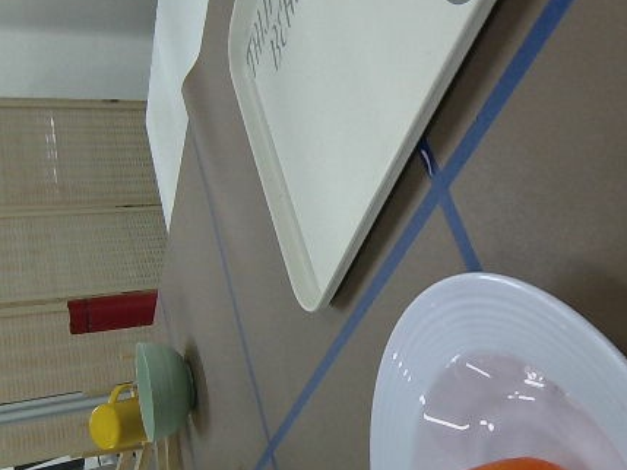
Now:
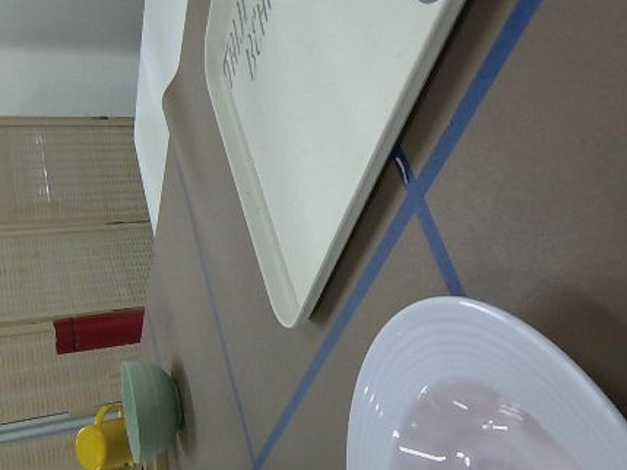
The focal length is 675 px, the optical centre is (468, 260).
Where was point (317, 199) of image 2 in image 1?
[341, 188]
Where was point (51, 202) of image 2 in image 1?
[62, 184]
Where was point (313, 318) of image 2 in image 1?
[334, 303]
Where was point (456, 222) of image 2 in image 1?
[480, 213]
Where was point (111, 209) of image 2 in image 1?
[121, 192]
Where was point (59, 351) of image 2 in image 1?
[72, 331]
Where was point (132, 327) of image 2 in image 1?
[144, 309]
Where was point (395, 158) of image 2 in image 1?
[420, 151]
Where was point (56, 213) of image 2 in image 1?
[67, 196]
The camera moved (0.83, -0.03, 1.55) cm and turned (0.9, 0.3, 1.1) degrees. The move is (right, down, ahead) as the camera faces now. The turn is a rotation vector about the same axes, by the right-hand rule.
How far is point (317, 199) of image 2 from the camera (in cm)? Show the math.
Match in image 1: (341, 188)
Lens distortion: small
Corrected for the turn = (341, 188) rotated by (-0.9, -0.3, -1.1) degrees = (336, 201)
Disparity in x = 336 − 317 = 19 px
Pixels from centre = 336 − 468 = -132 px
Depth = (focal length × move right − pixels from centre × move ahead) ÷ disparity = (675 × 0.83 − (-132) × 1.55) ÷ 19 = (560.25 − (-204.6)) ÷ 19 = 764.85 ÷ 19 = 40.3 cm
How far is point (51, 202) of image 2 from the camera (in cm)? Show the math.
Match in image 1: (62, 184)
Lens distortion: small
Corrected for the turn = (62, 184) rotated by (-0.9, -0.3, -1.1) degrees = (57, 202)
Disparity in x = 57 − 51 = 6 px, too small to triangulate
Depth by eye ≈ 209.2 cm
